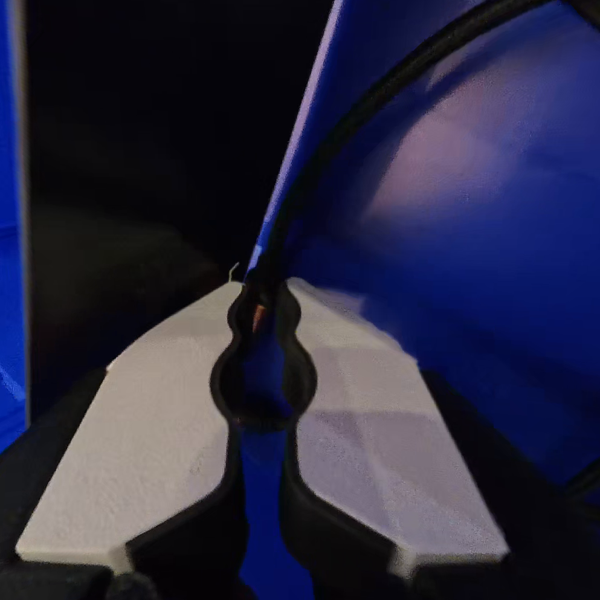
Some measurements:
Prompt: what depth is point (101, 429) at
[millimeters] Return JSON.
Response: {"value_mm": 77}

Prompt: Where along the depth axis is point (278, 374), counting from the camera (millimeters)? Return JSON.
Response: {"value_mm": 168}

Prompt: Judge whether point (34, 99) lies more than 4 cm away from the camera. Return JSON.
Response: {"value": true}

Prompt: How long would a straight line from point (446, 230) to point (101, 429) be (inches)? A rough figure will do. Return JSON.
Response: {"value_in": 3}

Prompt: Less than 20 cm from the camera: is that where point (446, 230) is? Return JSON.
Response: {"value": true}

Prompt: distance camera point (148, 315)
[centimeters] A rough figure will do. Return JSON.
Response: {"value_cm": 12}

